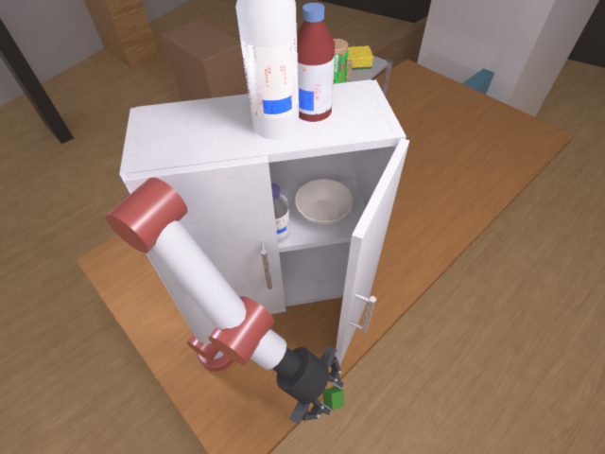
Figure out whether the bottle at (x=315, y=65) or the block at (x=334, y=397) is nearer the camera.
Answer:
The bottle
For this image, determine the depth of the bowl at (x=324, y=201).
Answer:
86.1 centimetres
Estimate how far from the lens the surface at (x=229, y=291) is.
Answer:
54.8 centimetres
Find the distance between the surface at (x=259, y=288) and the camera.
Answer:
87.8 centimetres
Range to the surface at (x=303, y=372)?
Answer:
59.6 centimetres
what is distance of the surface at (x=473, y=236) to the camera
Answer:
113.1 centimetres
